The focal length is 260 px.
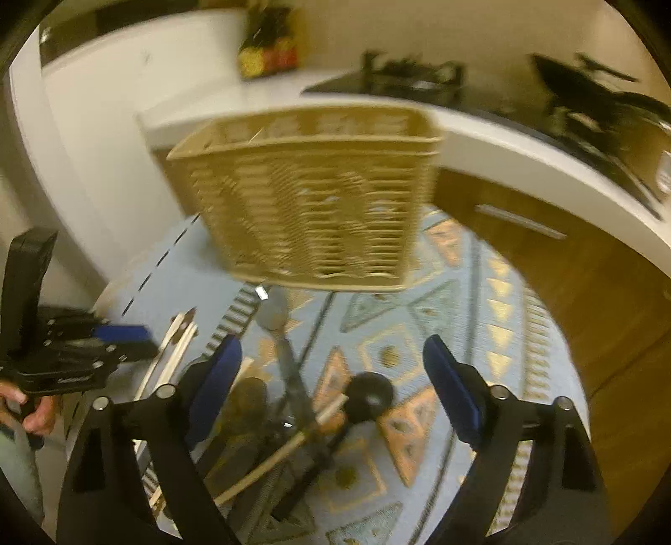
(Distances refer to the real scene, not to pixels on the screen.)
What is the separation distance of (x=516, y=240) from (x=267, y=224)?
1.112 feet

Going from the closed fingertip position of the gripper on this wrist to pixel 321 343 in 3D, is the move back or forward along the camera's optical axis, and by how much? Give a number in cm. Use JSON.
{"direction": "forward", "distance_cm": 7.7}

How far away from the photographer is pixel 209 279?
0.845 feet

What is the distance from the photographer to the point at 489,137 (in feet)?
0.712

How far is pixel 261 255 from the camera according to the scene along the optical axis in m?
0.220

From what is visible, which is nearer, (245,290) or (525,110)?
(245,290)

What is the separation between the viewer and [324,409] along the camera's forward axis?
173mm

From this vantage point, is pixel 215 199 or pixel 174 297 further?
pixel 174 297

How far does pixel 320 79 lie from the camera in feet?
1.489

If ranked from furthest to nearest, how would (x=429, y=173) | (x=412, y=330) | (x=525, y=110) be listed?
(x=525, y=110) → (x=412, y=330) → (x=429, y=173)

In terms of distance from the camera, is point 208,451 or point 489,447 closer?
point 489,447

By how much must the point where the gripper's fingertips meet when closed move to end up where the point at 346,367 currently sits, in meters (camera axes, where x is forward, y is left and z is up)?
(0.063, -0.008, -0.037)

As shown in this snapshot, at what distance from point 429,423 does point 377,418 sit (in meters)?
0.040

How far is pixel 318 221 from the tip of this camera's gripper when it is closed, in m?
0.088

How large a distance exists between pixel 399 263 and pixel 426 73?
1.470ft

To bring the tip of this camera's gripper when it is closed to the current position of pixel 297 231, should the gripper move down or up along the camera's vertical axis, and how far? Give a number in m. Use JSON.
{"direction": "up", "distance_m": 0.067}

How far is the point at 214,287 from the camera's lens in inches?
9.86

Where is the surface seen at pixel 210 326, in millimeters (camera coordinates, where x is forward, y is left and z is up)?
(222, 118, -51)

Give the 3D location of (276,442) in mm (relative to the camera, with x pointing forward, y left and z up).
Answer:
(157, 43, -125)

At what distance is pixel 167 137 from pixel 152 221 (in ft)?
0.685

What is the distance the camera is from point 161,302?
0.796 feet

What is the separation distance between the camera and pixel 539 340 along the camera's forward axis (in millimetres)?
181

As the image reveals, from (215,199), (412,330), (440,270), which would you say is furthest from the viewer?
(440,270)

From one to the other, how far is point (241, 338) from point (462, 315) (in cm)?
19.8

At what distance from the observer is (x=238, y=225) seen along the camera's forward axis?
19.4 cm

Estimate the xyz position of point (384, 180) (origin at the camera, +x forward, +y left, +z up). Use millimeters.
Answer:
(145, -30, 55)

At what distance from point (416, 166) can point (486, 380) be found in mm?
172
